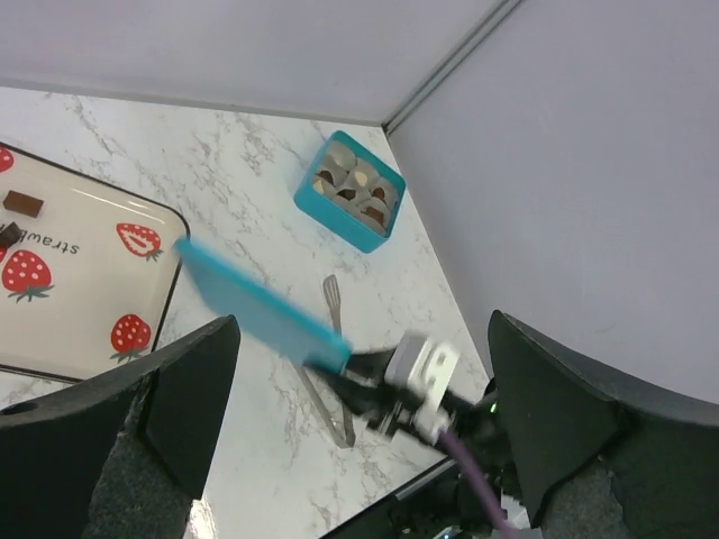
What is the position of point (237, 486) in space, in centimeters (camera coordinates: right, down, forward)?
(-16.3, 27.4, 55.4)

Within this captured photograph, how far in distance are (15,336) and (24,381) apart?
51mm

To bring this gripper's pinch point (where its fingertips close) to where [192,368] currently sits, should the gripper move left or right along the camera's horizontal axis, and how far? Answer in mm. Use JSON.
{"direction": "left", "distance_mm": 42}

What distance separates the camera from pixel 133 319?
1.829 feet

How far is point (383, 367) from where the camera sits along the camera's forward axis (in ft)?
1.208

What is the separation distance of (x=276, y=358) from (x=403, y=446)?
0.260 m

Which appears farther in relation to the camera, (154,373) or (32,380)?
(32,380)

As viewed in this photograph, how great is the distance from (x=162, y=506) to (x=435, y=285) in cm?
84.9

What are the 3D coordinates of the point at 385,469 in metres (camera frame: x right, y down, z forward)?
(0.032, 0.312, 0.685)

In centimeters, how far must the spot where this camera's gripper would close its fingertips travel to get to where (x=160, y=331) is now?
49.5

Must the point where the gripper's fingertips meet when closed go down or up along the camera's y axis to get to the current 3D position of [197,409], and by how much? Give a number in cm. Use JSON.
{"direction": "down", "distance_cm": 1.7}

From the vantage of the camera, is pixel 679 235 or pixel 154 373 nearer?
pixel 154 373

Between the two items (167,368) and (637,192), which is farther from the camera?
(637,192)

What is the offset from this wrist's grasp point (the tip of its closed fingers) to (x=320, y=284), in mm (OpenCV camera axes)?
(-75, 5, 606)

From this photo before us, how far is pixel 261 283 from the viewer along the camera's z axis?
68.9 centimetres

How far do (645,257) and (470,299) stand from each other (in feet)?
1.136

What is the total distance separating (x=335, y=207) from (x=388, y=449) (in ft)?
1.353

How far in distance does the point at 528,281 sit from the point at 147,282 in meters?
0.682

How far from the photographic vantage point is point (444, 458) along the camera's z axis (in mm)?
752

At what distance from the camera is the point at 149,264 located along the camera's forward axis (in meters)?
0.597

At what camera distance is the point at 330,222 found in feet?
2.628

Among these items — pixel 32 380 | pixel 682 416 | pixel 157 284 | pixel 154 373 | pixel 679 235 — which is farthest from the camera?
pixel 679 235

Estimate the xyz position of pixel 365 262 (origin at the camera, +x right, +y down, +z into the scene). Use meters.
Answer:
(0.000, -0.017, 0.835)

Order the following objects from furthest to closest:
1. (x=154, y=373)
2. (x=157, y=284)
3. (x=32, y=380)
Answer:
(x=157, y=284)
(x=32, y=380)
(x=154, y=373)

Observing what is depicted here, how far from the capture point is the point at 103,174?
613 millimetres

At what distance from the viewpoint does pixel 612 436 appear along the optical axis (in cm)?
7.4

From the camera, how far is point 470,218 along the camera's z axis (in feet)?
3.130
